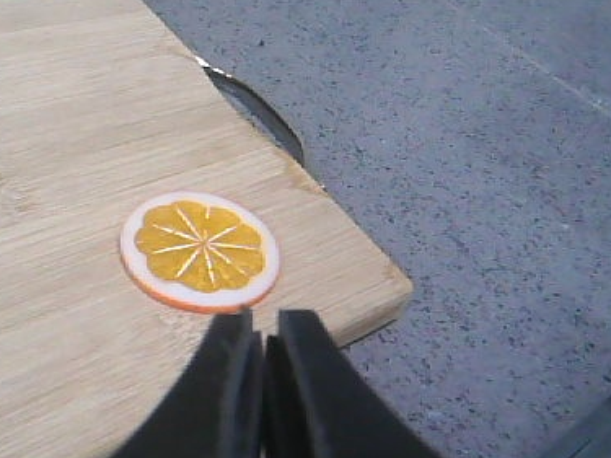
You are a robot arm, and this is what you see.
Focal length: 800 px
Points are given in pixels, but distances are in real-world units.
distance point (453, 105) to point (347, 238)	15.2 centimetres
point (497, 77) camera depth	46.9 centimetres
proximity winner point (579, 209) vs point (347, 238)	point (347, 238)
